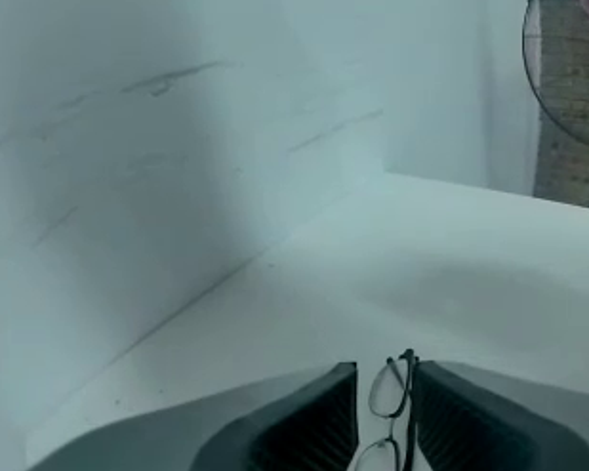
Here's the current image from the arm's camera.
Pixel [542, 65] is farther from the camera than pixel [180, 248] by 53 centimeters.
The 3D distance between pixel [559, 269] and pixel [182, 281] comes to 51 centimeters.
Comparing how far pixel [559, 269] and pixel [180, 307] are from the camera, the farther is pixel [180, 307].
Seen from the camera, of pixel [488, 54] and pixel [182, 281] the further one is pixel [488, 54].
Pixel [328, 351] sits 30 centimeters from the camera.
